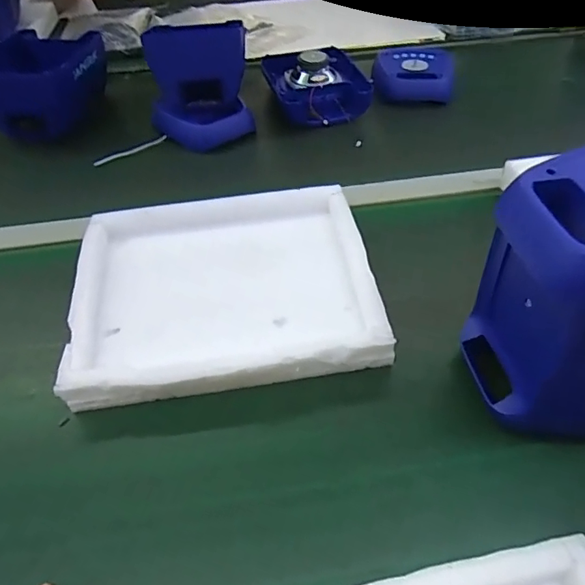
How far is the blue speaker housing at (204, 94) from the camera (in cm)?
89.6
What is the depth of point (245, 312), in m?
0.605
